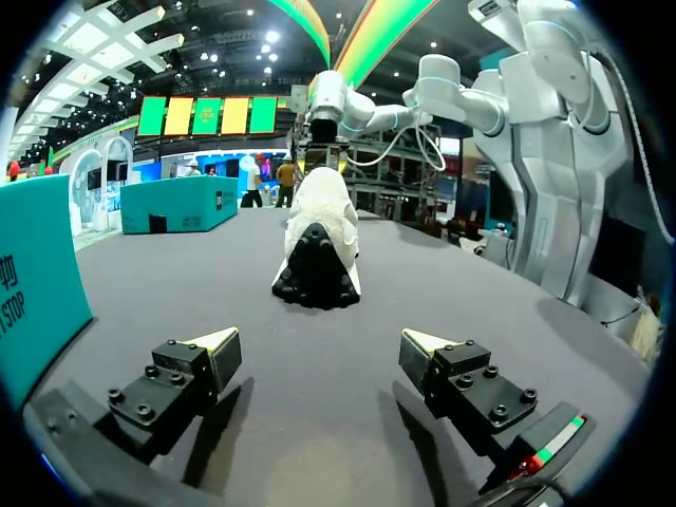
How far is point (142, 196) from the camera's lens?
16.46 inches

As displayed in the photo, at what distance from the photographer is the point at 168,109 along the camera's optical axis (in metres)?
3.772

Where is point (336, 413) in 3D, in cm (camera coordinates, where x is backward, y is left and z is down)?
(-9.7, -0.3, 8.6)

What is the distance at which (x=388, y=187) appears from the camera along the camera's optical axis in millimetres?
2637

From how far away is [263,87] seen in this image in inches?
181.41

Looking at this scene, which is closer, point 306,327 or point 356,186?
point 306,327

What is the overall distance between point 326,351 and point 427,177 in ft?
9.985

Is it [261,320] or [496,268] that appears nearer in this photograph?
[261,320]

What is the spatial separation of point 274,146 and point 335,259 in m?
6.402

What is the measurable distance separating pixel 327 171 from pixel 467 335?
0.199 metres

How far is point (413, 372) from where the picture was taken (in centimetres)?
8.2

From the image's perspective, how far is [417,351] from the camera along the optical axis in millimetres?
79

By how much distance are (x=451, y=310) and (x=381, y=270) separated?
12.4 cm

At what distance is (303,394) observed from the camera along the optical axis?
10.9 centimetres

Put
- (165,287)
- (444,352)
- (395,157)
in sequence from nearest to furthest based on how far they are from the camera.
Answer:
(444,352) → (165,287) → (395,157)

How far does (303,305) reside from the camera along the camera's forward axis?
0.210 meters

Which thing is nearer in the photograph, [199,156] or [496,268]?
[496,268]

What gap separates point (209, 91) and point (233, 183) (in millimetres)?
6114

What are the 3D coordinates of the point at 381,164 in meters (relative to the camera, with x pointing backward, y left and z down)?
(-2.550, -0.628, -1.088)

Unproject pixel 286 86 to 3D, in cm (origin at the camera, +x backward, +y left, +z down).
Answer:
(-478.0, 119.5, -454.9)

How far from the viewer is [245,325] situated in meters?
0.169

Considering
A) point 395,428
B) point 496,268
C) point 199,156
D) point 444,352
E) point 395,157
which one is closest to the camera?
point 444,352

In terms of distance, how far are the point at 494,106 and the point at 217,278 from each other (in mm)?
831
